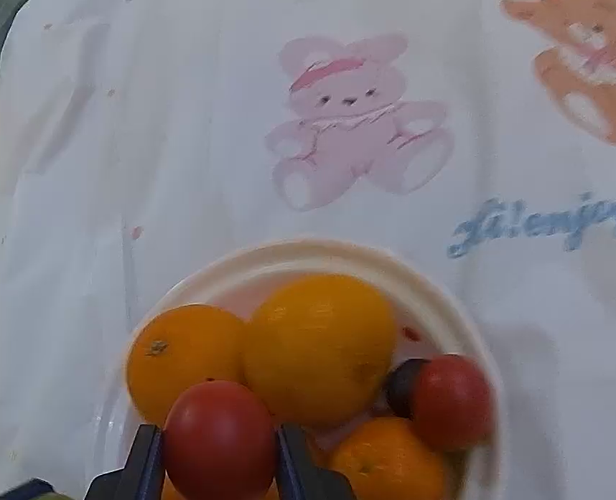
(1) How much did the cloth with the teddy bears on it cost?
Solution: Can't tell from the photo.
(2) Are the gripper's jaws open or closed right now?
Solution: The jaws are partly open, with a round red fruit or vegetable between them.
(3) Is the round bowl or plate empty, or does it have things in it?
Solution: It has several fruits in it.
(4) Out of the red fruit at (220, 447) and the oranges at (318, 346), which one is the farther away?
Solution: The oranges
